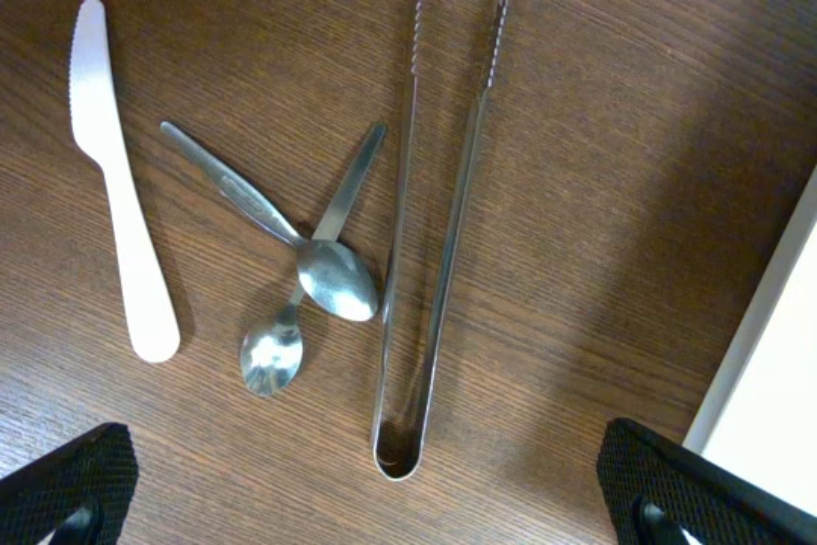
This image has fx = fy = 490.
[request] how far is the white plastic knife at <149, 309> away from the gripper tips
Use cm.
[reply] 16.5
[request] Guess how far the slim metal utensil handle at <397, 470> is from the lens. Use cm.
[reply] 23.1
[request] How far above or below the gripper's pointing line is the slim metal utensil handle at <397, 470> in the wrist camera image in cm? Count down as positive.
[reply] +11.2
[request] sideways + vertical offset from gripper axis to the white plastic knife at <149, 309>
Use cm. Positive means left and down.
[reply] [+10.1, +4.1]
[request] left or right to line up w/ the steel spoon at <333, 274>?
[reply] left
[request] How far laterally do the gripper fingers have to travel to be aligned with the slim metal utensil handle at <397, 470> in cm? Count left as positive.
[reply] -1.3
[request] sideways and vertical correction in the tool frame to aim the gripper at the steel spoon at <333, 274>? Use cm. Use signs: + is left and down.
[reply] [+1.6, +2.5]
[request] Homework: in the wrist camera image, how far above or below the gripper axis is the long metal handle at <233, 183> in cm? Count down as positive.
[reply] -0.9
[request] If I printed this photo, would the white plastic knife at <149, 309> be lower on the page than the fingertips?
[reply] no
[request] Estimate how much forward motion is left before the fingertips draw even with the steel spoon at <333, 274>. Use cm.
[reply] 12.8
